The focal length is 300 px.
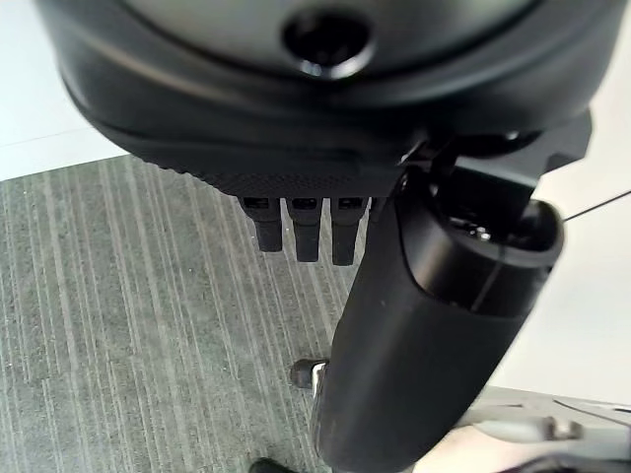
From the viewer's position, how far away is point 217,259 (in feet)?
1.97

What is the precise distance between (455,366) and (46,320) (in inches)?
28.72

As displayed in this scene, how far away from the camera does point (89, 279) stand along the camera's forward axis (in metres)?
0.56

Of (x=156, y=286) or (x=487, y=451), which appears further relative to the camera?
(x=156, y=286)

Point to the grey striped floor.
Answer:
(129, 325)

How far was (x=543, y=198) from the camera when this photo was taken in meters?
0.36

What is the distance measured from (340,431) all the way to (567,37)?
3.92 inches

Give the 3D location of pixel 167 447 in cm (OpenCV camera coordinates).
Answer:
(-29.5, 35.8, 54.0)

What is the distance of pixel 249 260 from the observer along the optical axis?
0.61 m

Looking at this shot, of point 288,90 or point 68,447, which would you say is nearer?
point 288,90

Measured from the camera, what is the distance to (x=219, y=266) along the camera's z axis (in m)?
0.60

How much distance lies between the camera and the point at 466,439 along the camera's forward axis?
0.10 metres

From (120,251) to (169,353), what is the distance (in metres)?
0.22

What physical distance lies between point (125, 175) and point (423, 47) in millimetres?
715

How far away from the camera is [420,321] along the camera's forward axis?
0.197 feet

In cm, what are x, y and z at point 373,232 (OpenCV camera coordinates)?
(1.0, -0.4, 6.7)

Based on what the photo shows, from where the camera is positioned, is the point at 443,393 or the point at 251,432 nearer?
the point at 443,393

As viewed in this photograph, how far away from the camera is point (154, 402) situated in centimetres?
54.9
